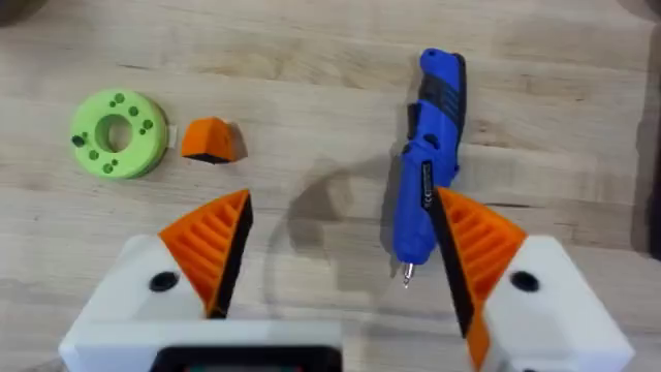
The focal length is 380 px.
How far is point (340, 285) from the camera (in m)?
0.39
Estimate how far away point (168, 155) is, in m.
0.39
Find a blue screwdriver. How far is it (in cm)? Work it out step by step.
Position in the image: (437, 114)
Opposite edges: (416, 265), (444, 52)
Size in the image = √((444 - 416)² + (265 - 52)²) = 215 px
True size ≈ 20.2 cm
Depth = focal length · true size / size in the image = 380 · 20.2 / 215 = 35.7 cm
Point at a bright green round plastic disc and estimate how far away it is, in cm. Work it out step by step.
Position in the image: (114, 103)
Opposite edges: (71, 133), (167, 133)
Size in the image = 167 - 71 = 96 px
True size ≈ 9.1 cm
Depth = focal length · true size / size in the image = 380 · 9.1 / 96 = 36.0 cm
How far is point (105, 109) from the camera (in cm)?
36.9
